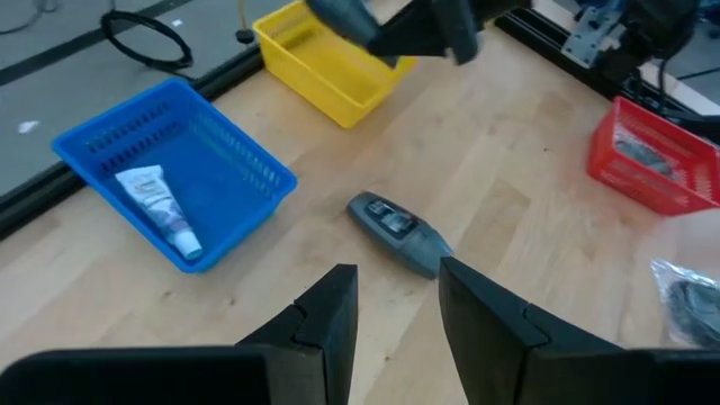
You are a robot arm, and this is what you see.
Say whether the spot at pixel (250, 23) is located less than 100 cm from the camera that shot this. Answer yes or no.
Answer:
No.
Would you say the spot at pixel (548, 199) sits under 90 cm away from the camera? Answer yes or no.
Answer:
Yes.
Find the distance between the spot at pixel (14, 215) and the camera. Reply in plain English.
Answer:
Approximately 28.2 cm.
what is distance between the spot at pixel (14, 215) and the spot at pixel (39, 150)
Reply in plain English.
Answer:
They're about 119.6 cm apart.
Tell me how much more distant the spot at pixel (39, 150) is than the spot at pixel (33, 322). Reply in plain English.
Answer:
About 90.5 cm further away.
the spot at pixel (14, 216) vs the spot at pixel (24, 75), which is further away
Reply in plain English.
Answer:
The farther one is the spot at pixel (24, 75).
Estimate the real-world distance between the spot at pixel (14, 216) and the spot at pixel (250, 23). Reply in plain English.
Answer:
I'd say 166.4 cm.
